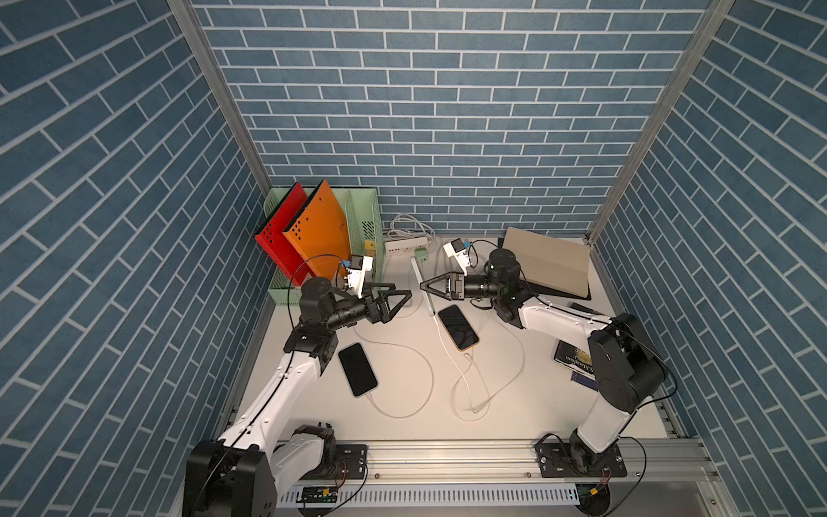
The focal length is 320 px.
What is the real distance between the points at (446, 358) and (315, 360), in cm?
31.6
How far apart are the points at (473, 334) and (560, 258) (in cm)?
47.5
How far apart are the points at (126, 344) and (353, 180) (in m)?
0.719
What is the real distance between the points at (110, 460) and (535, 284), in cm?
110.5
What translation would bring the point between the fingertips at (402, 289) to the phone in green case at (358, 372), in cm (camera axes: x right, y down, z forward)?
-13.3, 23.7, 13.4
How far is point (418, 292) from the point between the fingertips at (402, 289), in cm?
3.9
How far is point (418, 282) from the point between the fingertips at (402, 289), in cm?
4.0
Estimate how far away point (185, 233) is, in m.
0.726
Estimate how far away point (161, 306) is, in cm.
66.0
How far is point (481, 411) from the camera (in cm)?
80.2
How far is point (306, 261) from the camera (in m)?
0.890
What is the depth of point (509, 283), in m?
0.689
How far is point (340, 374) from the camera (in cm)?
89.9
